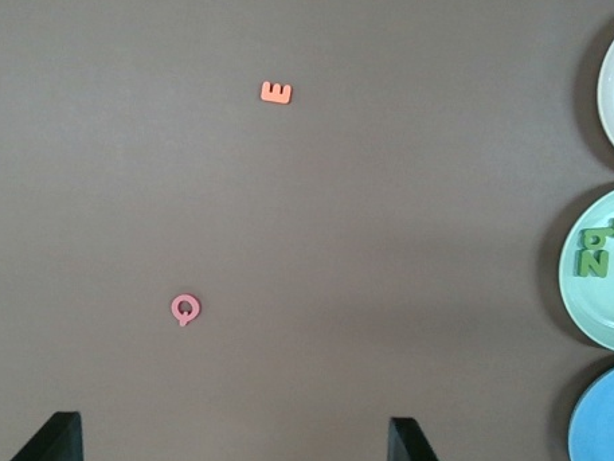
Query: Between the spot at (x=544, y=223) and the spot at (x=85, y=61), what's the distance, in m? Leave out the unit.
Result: 0.558
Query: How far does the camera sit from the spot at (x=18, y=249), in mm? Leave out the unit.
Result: 601
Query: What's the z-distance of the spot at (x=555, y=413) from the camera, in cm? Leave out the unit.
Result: 64.4
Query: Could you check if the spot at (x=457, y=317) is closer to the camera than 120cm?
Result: yes
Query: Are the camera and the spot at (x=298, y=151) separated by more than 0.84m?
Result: no
